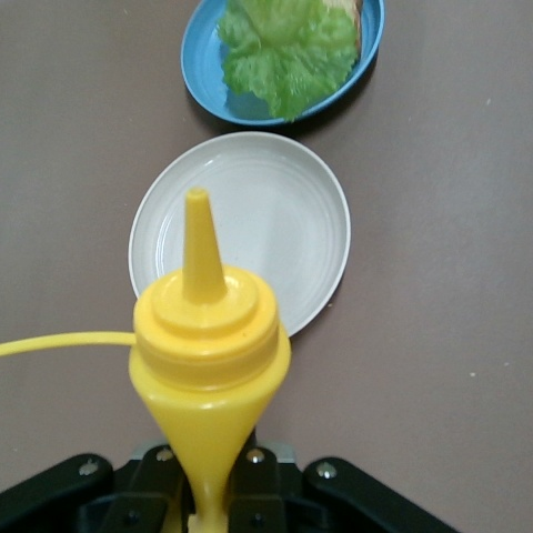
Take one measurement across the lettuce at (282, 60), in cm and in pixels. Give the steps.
Real size ≈ 12.1 cm
Edge pixels: (224, 60), (354, 60)
Size in pixels = 354 - 224 = 130 px
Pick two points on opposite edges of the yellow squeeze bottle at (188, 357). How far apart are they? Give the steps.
Real size ≈ 4.0 cm
Edge pixels: (137, 338), (275, 390)
Size in pixels = sqrt((275 - 137)^2 + (390 - 338)^2) = 147 px
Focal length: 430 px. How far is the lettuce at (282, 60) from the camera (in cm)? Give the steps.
Distance = focal length * real size / size in pixels = 430 * 12.1 / 130 = 40.0 cm
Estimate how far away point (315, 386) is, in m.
0.341
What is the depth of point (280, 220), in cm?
38.1
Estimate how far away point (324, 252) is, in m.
0.357
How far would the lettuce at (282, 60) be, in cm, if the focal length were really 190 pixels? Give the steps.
Distance = focal length * real size / size in pixels = 190 * 12.1 / 130 = 17.7 cm
